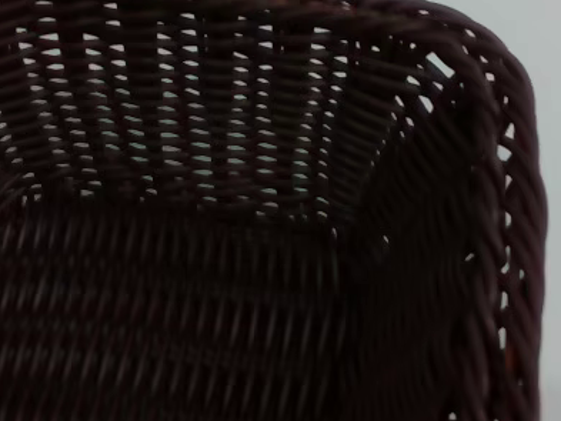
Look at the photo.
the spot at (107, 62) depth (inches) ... 11.3
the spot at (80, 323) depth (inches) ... 12.5
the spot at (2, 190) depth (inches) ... 13.1
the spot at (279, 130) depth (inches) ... 11.7
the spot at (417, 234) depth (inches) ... 10.5
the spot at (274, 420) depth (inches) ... 11.7
